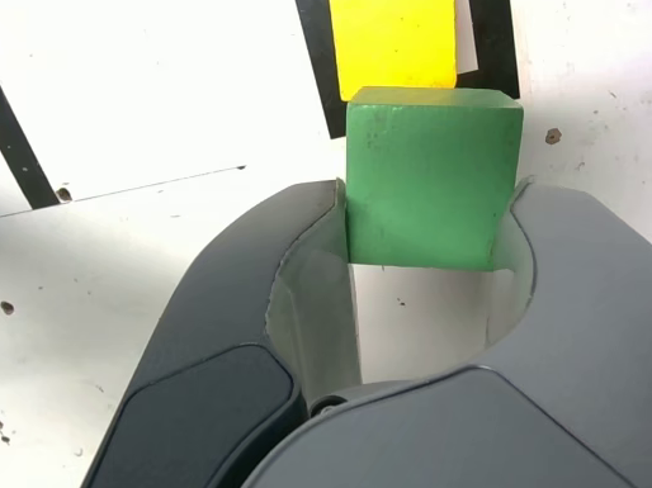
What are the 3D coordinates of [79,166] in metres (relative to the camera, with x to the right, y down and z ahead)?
(-0.142, -0.045, 0.288)

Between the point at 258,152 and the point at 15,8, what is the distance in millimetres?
141

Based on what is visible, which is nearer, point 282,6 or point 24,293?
point 282,6

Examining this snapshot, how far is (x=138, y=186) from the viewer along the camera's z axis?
0.949ft

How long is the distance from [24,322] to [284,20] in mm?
269

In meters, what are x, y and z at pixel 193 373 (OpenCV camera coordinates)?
(-0.019, 0.019, 0.074)

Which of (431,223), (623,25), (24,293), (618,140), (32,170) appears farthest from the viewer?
(24,293)

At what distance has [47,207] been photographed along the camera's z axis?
11.95 inches

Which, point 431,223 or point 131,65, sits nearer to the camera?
point 431,223

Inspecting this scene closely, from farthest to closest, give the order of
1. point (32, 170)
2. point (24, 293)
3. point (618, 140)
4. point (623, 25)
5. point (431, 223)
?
point (24, 293) > point (32, 170) > point (618, 140) > point (623, 25) > point (431, 223)

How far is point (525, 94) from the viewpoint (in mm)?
238

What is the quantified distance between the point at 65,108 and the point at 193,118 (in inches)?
2.86

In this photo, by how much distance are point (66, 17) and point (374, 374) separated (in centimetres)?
27.1

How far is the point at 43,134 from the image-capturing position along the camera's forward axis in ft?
0.928

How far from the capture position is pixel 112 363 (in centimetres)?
35.3

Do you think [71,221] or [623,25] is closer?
[623,25]

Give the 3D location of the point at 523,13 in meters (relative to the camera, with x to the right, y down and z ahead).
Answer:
(0.092, -0.107, 0.223)

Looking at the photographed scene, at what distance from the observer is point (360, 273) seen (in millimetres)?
297

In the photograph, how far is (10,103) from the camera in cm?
27.7

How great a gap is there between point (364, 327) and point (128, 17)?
21.7 cm

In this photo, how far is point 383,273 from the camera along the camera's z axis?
0.294 m

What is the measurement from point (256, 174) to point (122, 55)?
9.1 cm

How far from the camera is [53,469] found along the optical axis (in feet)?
1.356
